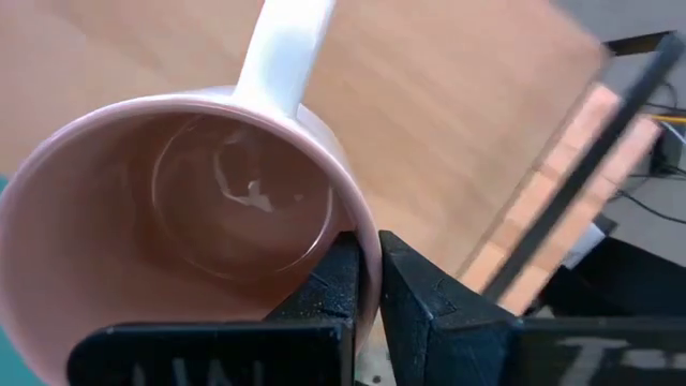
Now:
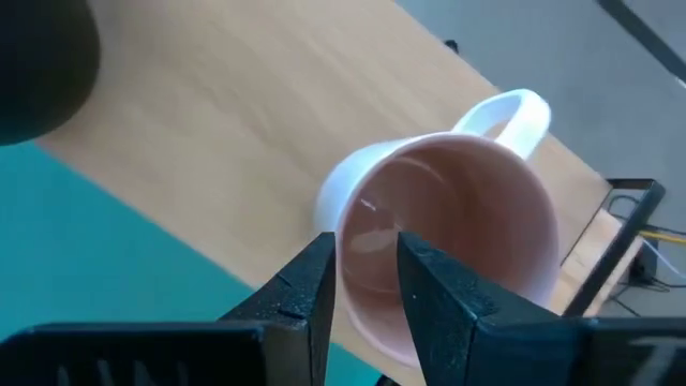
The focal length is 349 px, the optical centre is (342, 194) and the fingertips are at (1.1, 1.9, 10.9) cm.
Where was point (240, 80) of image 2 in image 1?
out of view
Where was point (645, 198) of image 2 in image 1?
[655, 63]
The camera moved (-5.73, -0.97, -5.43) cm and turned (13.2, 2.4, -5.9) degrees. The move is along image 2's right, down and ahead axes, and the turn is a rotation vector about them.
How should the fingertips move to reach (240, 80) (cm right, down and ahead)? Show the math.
Same point in image 1: out of view, so can't triangulate
Estimated depth ≈ 20.7 cm
Right of the camera = (x − centre x) × depth / focal length = (240 − 342) × 20.7 / 349 = -6.0 cm
Down from the camera = (y − centre y) × depth / focal length = (80 − 194) × 20.7 / 349 = -6.8 cm
From the fingertips = (right, down, depth) − fingertips = (-6.0, -6.8, 20.7) − (1.1, 1.9, 10.9) = (-7.1, -8.7, 9.8) cm
Would the fingertips close on that exact spot? no
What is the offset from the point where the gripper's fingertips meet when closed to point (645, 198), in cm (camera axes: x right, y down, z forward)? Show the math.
Same point in image 1: (655, 63)
Lens distortion: small, but the parallax is too slight for a reliable depth
Estimated depth ≈ 21.0 cm
Right of the camera ≈ 18.5 cm
Down from the camera ≈ 0.3 cm
From the fingertips = (right, down, depth) − fingertips = (18.5, 0.3, 21.0) − (1.1, 1.9, 10.9) = (17.4, -1.6, 10.1) cm
Would the fingertips close on that exact spot? no
